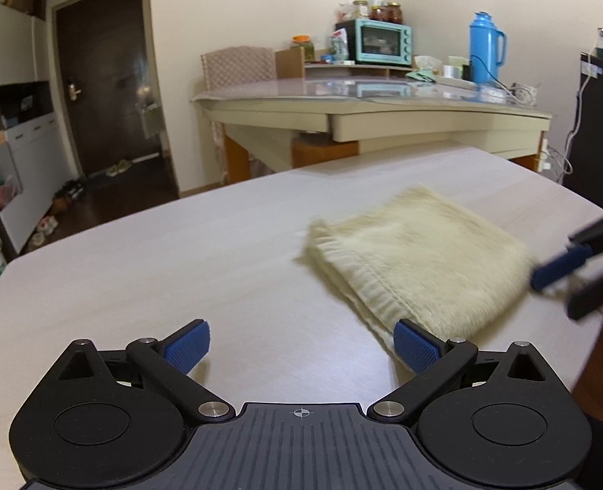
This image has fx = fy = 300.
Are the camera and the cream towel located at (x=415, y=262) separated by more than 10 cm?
Yes
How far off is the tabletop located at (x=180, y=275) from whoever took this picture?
22.0 cm
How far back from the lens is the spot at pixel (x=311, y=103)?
38.9 cm
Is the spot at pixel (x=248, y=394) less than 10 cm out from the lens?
No
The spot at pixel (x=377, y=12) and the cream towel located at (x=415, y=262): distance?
200.1 cm
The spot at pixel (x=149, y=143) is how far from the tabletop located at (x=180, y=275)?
320.3 cm
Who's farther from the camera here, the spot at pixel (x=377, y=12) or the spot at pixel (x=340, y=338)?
The spot at pixel (x=377, y=12)
